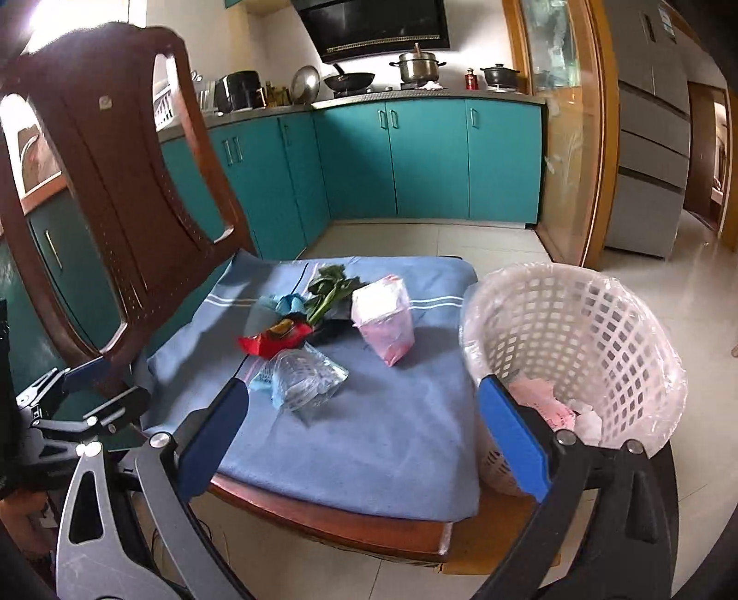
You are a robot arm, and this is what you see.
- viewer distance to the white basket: 29.6 cm
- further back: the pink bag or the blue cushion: the pink bag
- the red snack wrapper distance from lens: 31.5 cm
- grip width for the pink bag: 5.5 cm
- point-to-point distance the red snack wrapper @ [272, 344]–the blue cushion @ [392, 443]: 17.7 cm
